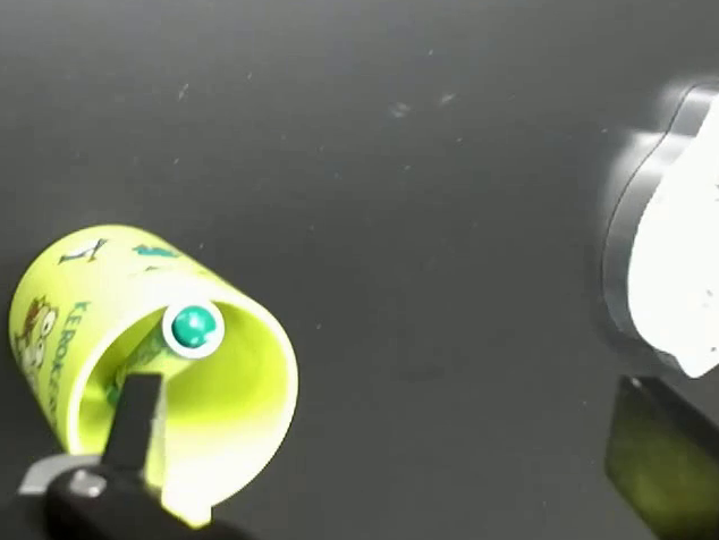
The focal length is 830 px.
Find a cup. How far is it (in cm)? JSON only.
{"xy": [100, 288], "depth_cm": 29.1}
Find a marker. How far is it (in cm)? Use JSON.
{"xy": [185, 337], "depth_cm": 29.7}
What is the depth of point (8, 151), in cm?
32.3
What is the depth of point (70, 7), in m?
0.316
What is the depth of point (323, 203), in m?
0.397
